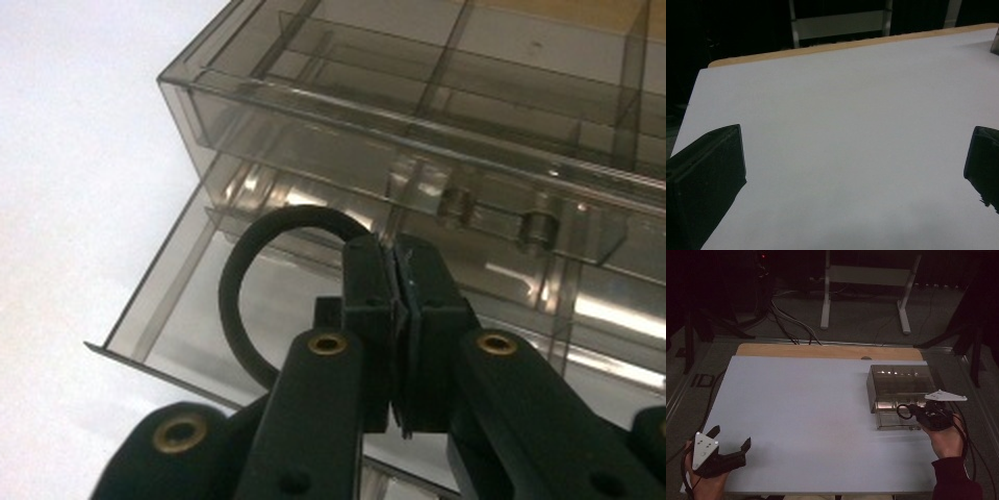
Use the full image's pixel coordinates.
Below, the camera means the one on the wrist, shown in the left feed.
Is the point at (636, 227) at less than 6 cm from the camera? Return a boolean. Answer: false
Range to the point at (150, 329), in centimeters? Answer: approximately 17.3 cm
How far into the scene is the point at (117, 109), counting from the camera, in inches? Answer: approximately 11.5 in
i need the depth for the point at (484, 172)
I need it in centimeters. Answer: approximately 12.8 cm
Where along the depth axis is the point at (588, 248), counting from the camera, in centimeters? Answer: approximately 13.7 cm
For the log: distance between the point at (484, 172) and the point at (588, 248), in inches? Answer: approximately 1.7 in
